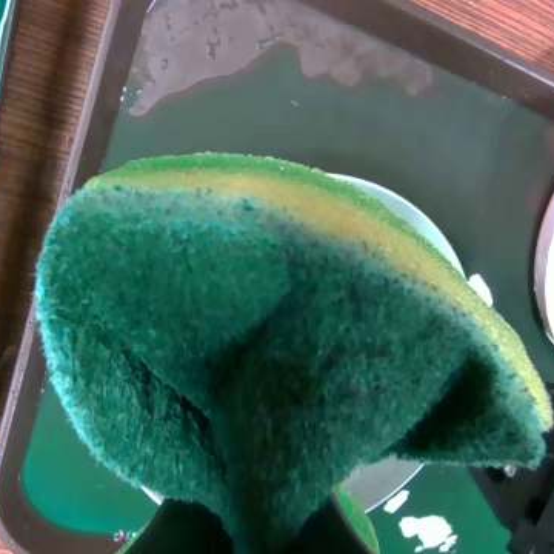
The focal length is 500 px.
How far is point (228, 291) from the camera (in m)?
0.067
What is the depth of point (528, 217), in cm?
27.6
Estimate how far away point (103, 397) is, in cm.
7.6
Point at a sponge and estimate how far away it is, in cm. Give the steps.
Location: (270, 354)
Edge pixels: (221, 154), (332, 487)
Apparent size = √((332 − 221)² + (487 − 154)²) = 351 px
Actual size ≈ 5.0 cm
Distance = focal length × actual size ÷ apparent size = 500 × 5.0 ÷ 351 = 7.1 cm
